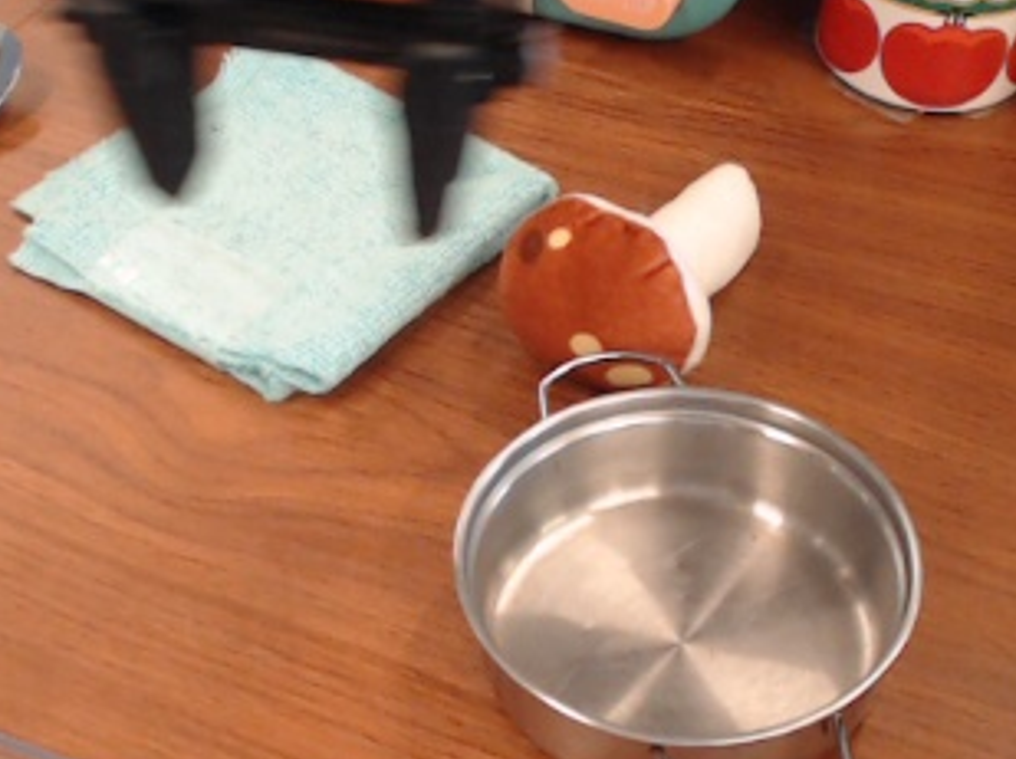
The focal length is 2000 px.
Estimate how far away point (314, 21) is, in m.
0.400
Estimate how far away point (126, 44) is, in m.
0.401
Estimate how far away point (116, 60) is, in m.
0.404
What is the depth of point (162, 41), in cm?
40.9
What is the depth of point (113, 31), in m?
0.399
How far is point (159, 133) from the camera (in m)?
0.416
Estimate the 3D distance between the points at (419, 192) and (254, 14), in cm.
4.8
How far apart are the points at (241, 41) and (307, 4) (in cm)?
1.6
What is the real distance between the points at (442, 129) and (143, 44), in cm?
6.2
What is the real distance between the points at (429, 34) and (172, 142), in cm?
6.9
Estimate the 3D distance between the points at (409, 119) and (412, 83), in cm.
0.9
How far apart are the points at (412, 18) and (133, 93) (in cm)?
6.1
